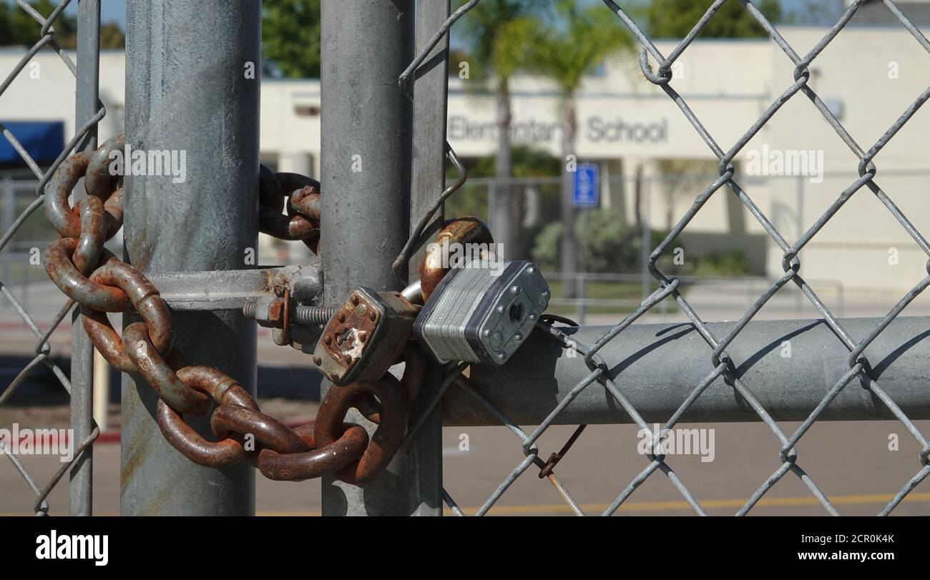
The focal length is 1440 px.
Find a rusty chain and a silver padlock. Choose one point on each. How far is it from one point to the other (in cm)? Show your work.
Rusty chain: pixel (208, 383), depth ≈ 71.1 cm
Silver padlock: pixel (482, 312), depth ≈ 68.0 cm
Difference across the image ≈ 13.9 cm
Depth difference = 71.1 − 68.0 = 3.1 cm
Total distance = √(difference across the image² + depth difference²) = √(13.9² + 3.1²) = 14.2 cm
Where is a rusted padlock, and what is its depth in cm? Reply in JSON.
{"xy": [365, 337], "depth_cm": 68.3}
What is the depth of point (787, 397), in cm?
68.6
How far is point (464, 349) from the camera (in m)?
0.682
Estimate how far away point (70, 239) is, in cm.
74.9
